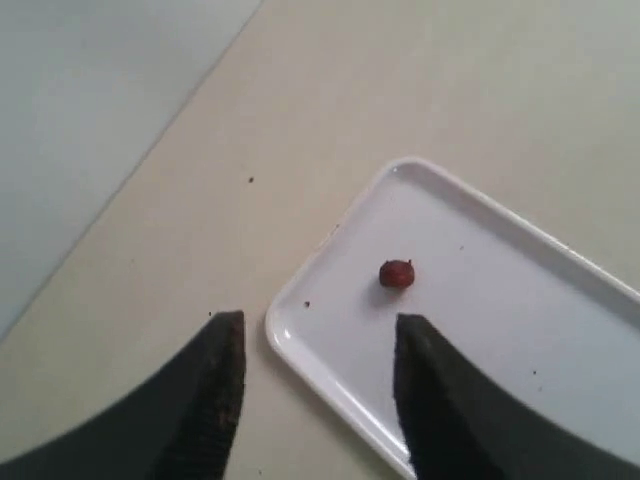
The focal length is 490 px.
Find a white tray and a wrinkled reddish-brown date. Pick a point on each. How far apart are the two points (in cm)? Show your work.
White tray: at (532, 312), depth ≈ 34.5 cm
Wrinkled reddish-brown date: at (396, 272), depth ≈ 35.6 cm
Offset across the image ≈ 9.6 cm
Depth offset = 35.6 - 34.5 = 1.1 cm
Total distance = sqrt(offset across the image^2 + depth offset^2) = sqrt(9.6^2 + 1.1^2) = 9.7 cm
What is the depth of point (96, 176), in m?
0.456
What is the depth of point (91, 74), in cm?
39.1
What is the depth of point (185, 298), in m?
0.418
